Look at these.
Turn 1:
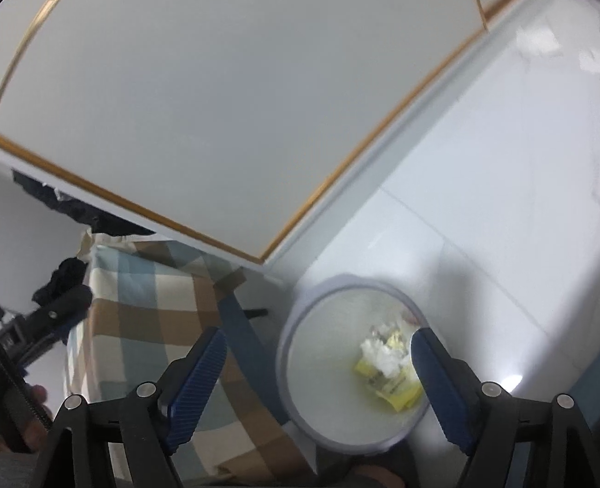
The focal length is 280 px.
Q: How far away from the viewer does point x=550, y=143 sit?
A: Roughly 36.6 cm.
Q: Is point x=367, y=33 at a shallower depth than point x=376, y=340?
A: Yes.
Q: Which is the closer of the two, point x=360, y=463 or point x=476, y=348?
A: Point x=360, y=463.
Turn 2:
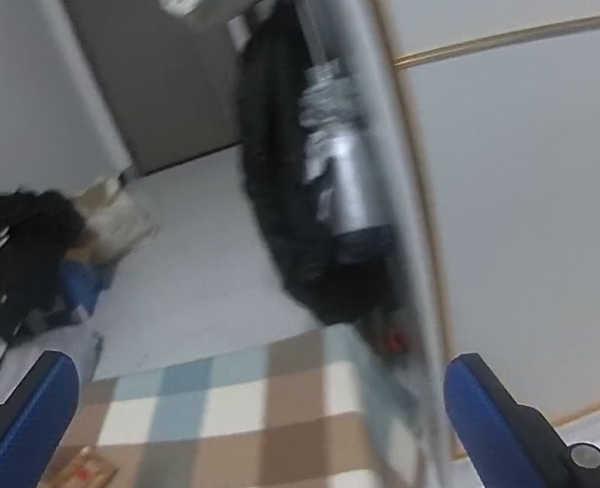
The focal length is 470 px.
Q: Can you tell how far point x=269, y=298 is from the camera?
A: 128.5 cm, roughly.
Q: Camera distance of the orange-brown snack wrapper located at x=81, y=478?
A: 39.7 cm from the camera.
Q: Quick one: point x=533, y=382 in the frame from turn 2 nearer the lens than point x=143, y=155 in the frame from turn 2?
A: Yes.
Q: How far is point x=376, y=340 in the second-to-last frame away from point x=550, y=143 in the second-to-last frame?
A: That's roughly 51.6 cm.
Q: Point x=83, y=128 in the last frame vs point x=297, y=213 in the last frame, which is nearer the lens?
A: Closer: point x=297, y=213 in the last frame
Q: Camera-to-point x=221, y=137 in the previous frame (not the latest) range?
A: 36.3 cm from the camera.
